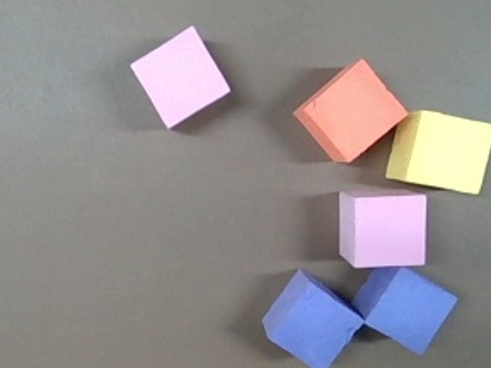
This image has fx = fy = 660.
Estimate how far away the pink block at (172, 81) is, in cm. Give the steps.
Actual size ~ 5.9 cm
Edge pixels: (149, 96), (212, 58)
Size in pixels = sqrt((212 - 149)**2 + (96 - 58)**2) = 74 px
Depth = focal length * actual size / size in pixels = 660 * 5.9 / 74 = 52.6 cm
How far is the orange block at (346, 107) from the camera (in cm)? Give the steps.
Actual size ~ 6.2 cm
Edge pixels: (327, 85), (376, 142)
Size in pixels = sqrt((376 - 327)**2 + (142 - 85)**2) = 75 px
Depth = focal length * actual size / size in pixels = 660 * 6.2 / 75 = 54.6 cm
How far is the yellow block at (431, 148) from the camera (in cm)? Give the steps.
Actual size ~ 7.7 cm
Edge pixels: (394, 141), (486, 160)
Size in pixels = sqrt((486 - 394)**2 + (160 - 141)**2) = 94 px
Depth = focal length * actual size / size in pixels = 660 * 7.7 / 94 = 54.1 cm
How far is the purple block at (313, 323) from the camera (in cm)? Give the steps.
Actual size ~ 7.2 cm
Edge pixels: (278, 298), (344, 346)
Size in pixels = sqrt((344 - 278)**2 + (346 - 298)**2) = 82 px
Depth = focal length * actual size / size in pixels = 660 * 7.2 / 82 = 58.0 cm
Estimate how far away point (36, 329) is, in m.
0.64
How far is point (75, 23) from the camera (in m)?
0.59
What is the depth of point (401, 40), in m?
0.59
